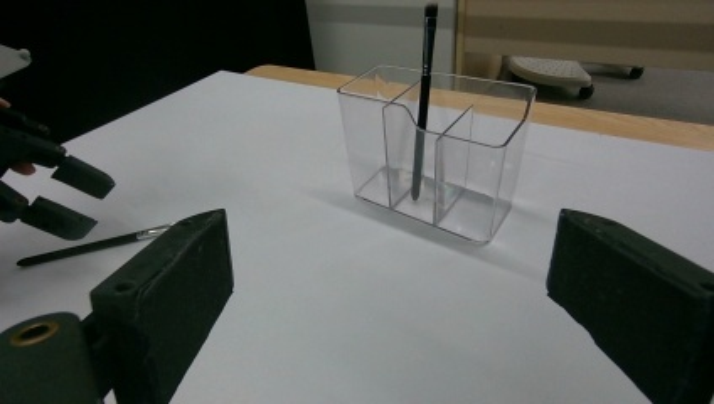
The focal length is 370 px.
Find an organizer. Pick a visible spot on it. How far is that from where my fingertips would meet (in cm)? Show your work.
Where the fingertips would meet: pixel (384, 229), depth: about 11.2 cm
Organizer: pixel (474, 130), depth: about 28.0 cm
Forward = object depth - fingertip depth = 28.0 - 11.2 = 16.8 cm
Right of the fingertips: about 8.2 cm
Down from the fingertips: about -6.4 cm
Total distance = sqrt(forward^2 + right^2 + down^2) = sqrt(16.8^2 + 8.2^2 + (-6.4)^2) = 19.8 cm
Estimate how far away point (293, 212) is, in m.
0.33
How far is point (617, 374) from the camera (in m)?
0.19
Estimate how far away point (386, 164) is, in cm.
28.1
